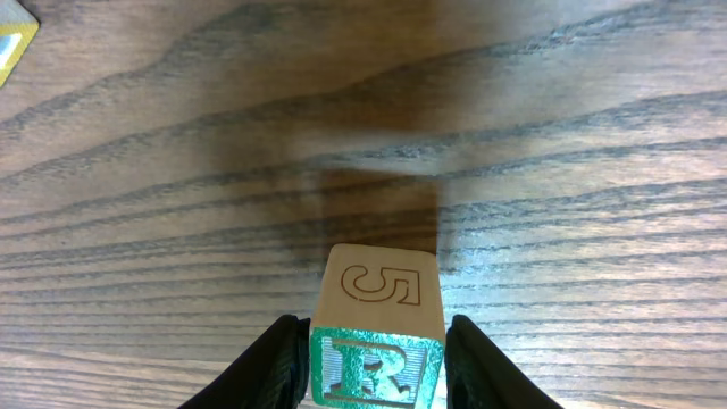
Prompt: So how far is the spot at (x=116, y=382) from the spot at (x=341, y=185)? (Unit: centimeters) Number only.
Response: 13.8

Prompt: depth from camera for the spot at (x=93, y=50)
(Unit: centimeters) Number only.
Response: 8.5

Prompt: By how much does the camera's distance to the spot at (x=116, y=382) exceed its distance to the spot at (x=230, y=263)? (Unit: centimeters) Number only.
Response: 4.0

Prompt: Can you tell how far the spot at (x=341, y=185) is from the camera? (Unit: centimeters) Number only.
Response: 9.6

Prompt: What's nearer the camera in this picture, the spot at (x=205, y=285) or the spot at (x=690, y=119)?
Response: spot at (x=690, y=119)

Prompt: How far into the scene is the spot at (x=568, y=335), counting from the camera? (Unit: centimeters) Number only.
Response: 11.4

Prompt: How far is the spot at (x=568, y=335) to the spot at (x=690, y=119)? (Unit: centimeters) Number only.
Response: 6.9

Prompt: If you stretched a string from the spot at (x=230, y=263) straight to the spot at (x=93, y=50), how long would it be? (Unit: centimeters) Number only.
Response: 6.4

